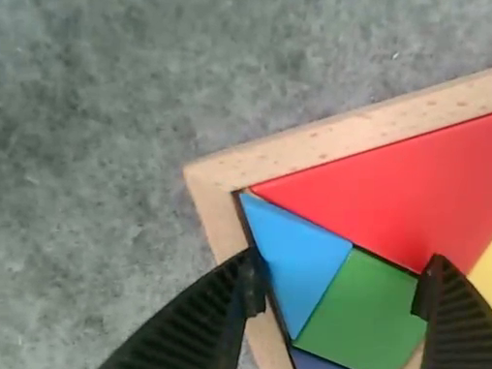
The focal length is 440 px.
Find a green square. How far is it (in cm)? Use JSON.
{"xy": [363, 328], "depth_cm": 14.0}
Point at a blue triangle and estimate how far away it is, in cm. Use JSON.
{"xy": [305, 256], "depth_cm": 13.0}
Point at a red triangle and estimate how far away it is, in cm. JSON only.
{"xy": [438, 191], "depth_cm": 13.1}
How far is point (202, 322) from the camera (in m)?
0.097
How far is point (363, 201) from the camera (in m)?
0.129
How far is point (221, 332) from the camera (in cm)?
9.6
